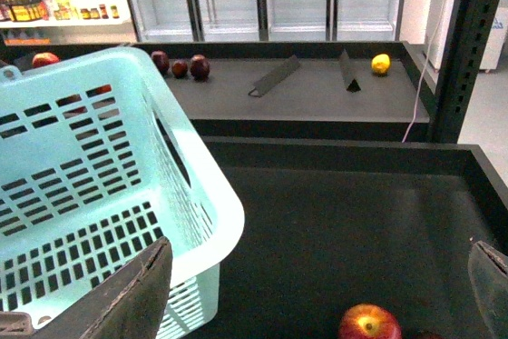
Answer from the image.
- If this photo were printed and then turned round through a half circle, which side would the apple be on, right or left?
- Left
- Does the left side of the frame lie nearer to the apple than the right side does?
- No
